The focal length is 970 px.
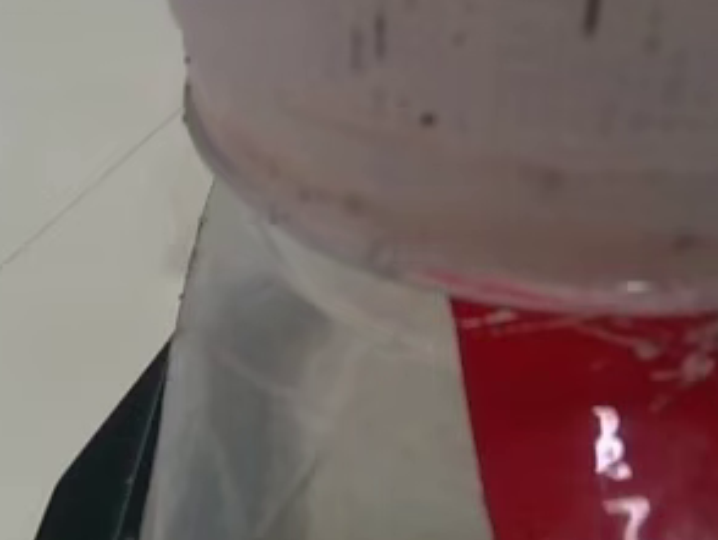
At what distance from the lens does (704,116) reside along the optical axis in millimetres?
57

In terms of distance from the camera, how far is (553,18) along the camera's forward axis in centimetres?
5.5

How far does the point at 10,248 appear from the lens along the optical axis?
0.371 m

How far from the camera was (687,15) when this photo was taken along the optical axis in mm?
55

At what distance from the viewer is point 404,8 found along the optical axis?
0.057 metres

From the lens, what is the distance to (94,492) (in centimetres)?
7.2

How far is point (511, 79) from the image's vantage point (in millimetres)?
57

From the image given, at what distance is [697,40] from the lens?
0.180ft
